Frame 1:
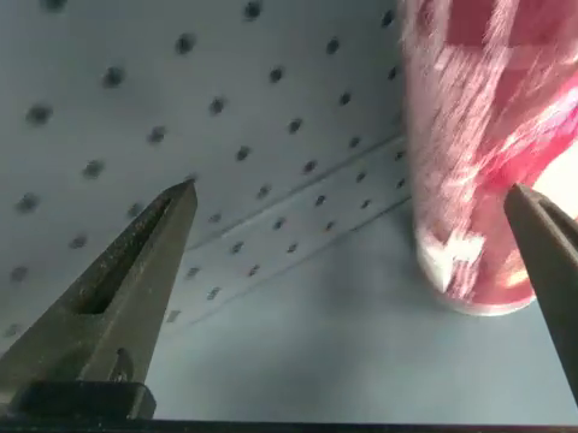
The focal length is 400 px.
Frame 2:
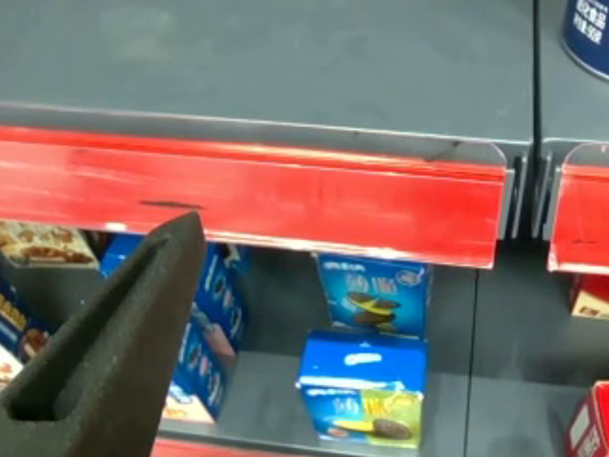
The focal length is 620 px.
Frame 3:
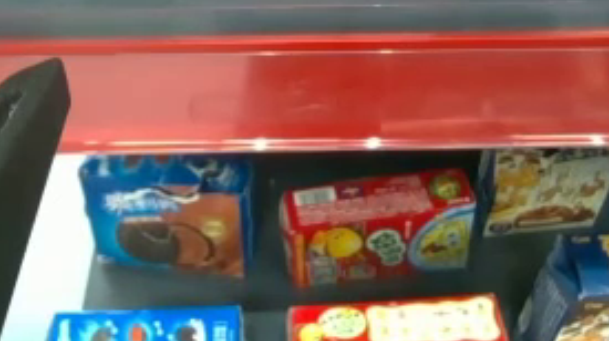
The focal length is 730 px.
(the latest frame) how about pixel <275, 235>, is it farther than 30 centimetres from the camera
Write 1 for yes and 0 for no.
1

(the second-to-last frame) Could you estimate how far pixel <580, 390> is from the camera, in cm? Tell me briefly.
I'd say 54.0 centimetres.

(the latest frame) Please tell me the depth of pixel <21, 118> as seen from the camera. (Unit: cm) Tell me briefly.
10.9 centimetres from the camera.

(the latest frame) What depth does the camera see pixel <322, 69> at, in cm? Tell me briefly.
Looks like 22.8 centimetres.

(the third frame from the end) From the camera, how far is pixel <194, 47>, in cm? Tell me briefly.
I'd estimate 12.8 centimetres.

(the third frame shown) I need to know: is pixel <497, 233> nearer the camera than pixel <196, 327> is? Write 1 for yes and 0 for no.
0

